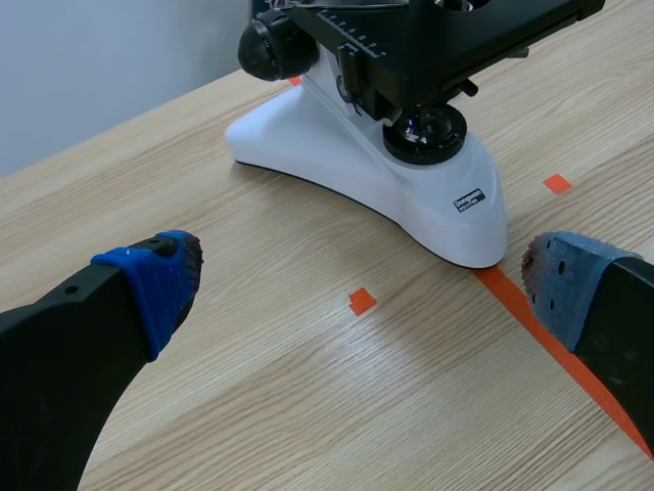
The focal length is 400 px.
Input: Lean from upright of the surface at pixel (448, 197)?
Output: Approx. 66°
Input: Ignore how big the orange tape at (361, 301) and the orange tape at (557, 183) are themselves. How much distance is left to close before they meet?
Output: Approx. 19.6 centimetres
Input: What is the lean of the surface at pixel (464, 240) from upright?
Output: Approx. 25°
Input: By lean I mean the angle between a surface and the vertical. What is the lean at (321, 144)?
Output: Approx. 59°
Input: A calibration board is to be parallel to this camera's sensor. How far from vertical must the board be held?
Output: Approx. 55°
